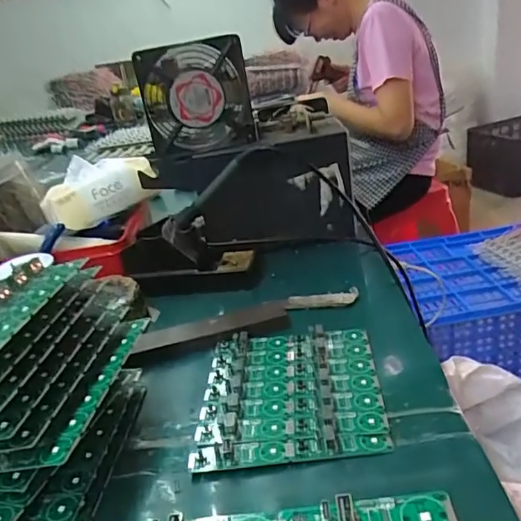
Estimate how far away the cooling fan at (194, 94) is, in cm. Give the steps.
Opposite edges: (183, 42), (203, 152)
Actual span ≈ 12.4 cm
Apparent span = √((203 − 183)² + (152 − 42)²) = 112 px
Focal length ≈ 510 px
Depth = focal length × actual span / apparent span = 510 × 12.4 / 112 = 56.5 cm
